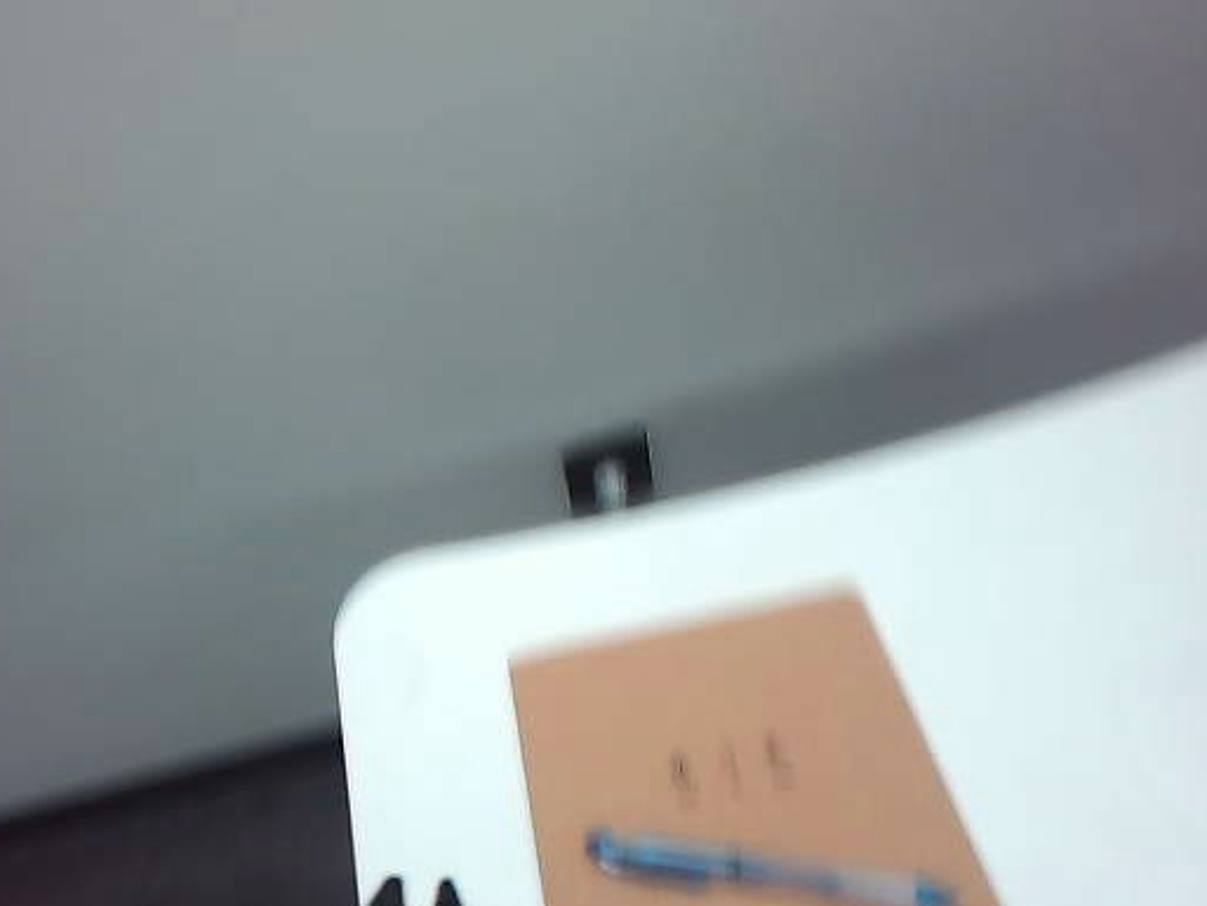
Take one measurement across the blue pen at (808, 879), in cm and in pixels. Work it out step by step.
Actual span ≈ 15.1 cm
Endpoints: (587, 848), (955, 901)
Span in the image = √((955 − 587)² + (901 − 848)²) = 372 px
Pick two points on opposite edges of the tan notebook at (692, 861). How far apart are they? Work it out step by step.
Actual span ≈ 17.9 cm
Endpoints: (545, 884), (961, 821)
Span in the image = √((961 − 545)² + (884 − 821)²) = 421 px
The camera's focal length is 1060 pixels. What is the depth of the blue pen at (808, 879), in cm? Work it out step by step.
Depth = focal length × actual span / span in the image = 1060 × 15.1 / 372 = 43.0 cm
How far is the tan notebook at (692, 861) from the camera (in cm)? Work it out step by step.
Depth = focal length × actual span / span in the image = 1060 × 17.9 / 421 = 45.1 cm
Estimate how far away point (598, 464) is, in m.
1.065
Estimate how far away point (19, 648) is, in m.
1.103
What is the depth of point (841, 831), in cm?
45.8
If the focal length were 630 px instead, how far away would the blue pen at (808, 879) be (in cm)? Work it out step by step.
Depth = focal length × actual span / span in the image = 630 × 15.1 / 372 = 25.6 cm
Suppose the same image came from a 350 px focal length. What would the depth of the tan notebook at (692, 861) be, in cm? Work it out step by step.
Depth = focal length × actual span / span in the image = 350 × 17.9 / 421 = 14.9 cm
